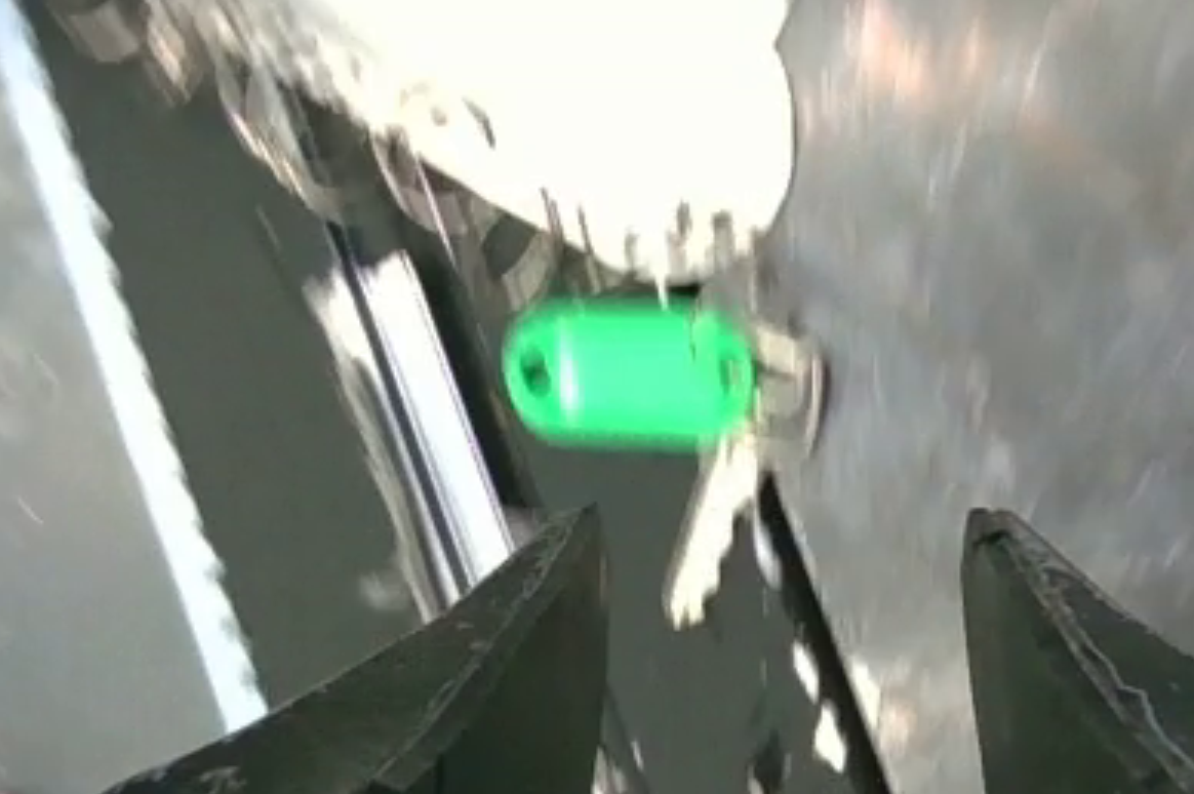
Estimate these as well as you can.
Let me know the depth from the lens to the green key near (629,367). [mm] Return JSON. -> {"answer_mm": 229}
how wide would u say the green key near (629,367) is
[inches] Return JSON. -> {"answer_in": 1.0}
